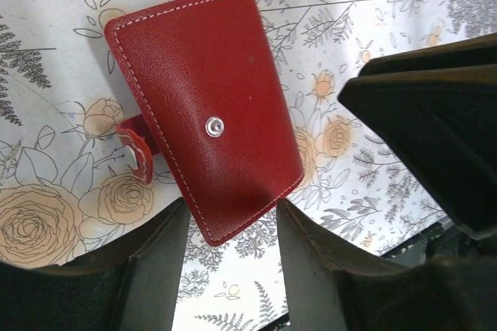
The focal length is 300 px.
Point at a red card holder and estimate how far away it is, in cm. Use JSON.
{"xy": [189, 48], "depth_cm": 12.5}
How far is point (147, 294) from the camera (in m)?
0.078
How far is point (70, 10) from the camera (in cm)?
12.6
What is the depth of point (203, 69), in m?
0.129
